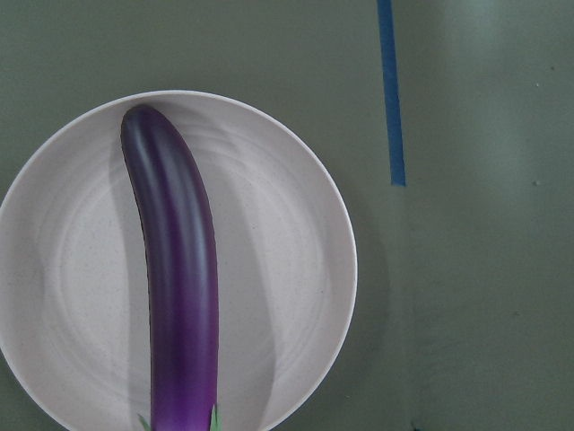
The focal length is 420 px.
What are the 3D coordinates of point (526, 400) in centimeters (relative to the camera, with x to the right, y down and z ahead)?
(16.6, 12.7, 28.9)

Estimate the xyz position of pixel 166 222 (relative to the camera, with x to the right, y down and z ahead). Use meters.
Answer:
(-0.070, 0.002, 0.241)

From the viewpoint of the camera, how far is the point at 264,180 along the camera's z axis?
0.940ft

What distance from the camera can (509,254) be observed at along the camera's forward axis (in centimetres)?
29.4

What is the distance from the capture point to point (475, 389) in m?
0.288

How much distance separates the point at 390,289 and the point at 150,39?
0.243 meters

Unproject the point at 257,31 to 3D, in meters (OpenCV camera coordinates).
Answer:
(-0.021, -0.132, 0.296)

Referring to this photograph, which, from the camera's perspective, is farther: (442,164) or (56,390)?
(442,164)

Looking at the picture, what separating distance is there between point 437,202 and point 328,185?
86 millimetres

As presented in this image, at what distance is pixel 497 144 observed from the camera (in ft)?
0.979

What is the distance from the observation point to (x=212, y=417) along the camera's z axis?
232mm

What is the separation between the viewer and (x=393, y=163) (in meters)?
0.295

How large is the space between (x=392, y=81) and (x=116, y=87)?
195 mm

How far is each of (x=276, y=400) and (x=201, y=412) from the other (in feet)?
0.180

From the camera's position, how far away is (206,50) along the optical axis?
0.294 m

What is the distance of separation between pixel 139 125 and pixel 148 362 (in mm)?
155

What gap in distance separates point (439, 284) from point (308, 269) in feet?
0.306

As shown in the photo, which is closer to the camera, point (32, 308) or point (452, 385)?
point (32, 308)

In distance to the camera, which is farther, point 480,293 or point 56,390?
point 480,293

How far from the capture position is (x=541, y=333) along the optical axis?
11.51 inches

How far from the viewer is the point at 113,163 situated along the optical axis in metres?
0.280
